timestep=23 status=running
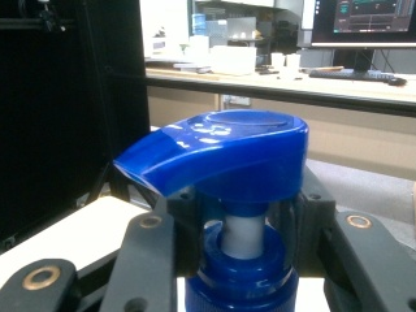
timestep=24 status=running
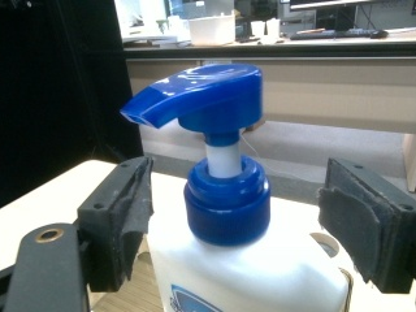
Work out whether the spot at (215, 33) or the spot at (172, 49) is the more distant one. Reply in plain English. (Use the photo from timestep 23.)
It would be the spot at (215, 33).
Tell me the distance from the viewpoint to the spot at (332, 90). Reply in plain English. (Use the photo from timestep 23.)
3.3 feet, roughly.
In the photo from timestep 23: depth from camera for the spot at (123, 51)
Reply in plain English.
The camera is 4.3 feet from the spot at (123, 51).
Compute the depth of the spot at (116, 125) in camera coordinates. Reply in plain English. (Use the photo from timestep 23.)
It's 4.9 feet away.
